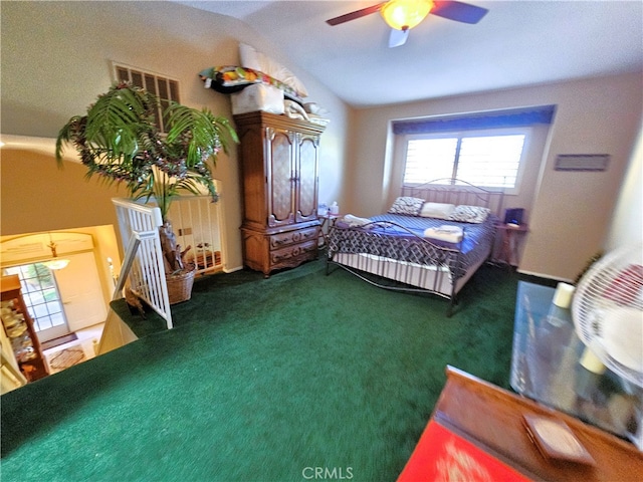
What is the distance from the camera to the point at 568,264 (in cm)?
317

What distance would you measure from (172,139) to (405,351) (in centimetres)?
229

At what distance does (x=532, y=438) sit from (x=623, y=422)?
45 centimetres

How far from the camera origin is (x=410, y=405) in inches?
57.4

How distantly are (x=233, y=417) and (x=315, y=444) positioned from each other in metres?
0.46

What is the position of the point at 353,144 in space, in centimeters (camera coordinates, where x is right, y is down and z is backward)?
(56, -173, -453)

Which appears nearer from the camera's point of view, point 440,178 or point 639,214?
point 639,214

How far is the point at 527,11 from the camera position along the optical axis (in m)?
2.00

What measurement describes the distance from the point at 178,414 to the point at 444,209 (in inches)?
147

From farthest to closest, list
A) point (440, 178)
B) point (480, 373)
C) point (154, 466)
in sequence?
point (440, 178) → point (480, 373) → point (154, 466)

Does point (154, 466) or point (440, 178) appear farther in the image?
point (440, 178)

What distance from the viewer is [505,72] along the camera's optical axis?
110 inches

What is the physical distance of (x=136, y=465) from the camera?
1125 millimetres

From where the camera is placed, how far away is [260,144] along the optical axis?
2707 millimetres

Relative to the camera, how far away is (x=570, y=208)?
9.96 ft

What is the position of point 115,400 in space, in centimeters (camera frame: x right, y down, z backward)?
(-117, 90, -144)

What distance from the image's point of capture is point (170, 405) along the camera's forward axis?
1418 millimetres

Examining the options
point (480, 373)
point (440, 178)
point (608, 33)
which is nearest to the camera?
point (480, 373)

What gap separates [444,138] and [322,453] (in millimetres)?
4253

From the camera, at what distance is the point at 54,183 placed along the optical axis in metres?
2.10

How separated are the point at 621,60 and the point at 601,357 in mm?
3255

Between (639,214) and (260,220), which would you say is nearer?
(639,214)

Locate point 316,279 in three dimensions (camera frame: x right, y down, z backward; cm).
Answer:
(-5, 47, -306)
